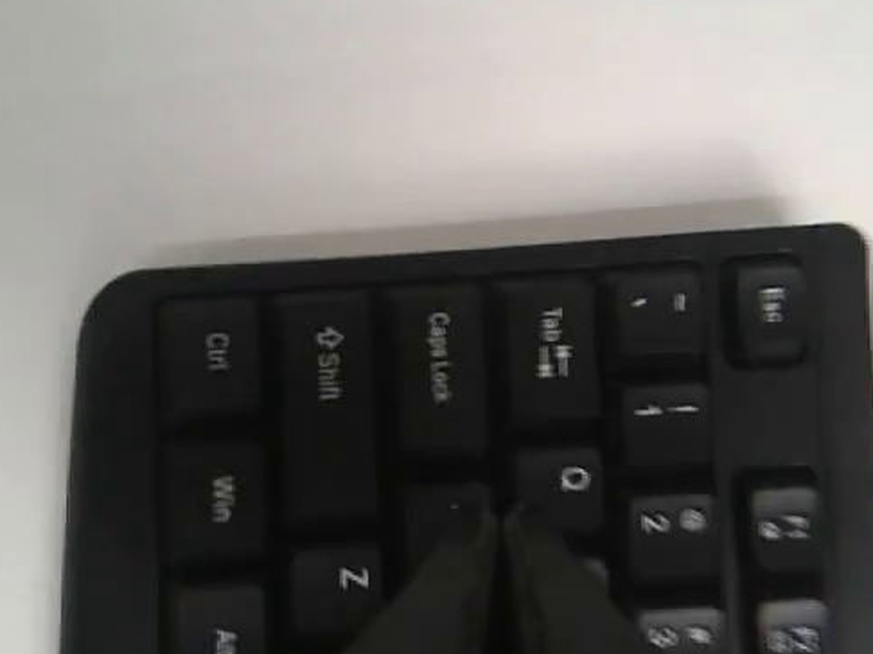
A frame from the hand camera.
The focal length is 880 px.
[INFO] the keyboard at (x=331, y=372) L-R distance from jaws: Left by 1.1 inches
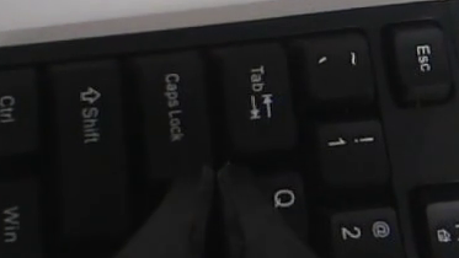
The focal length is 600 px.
[INFO] the Tab key at (x=260, y=92) L-R distance from jaws: Right by 0.4 inches
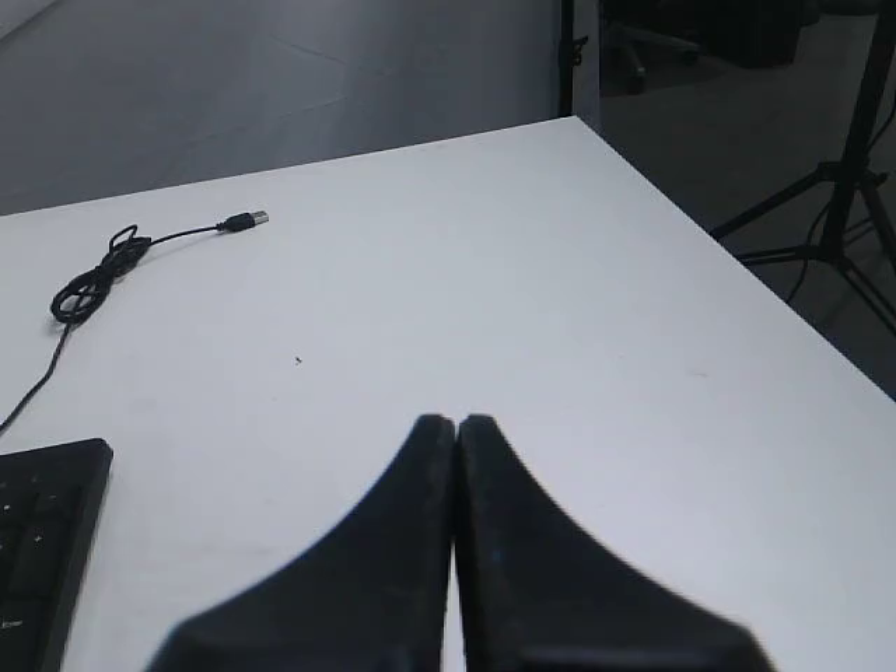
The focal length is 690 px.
[INFO] the keyboard at (x=42, y=546) L-R distance from jaws: Left by 6.9 inches
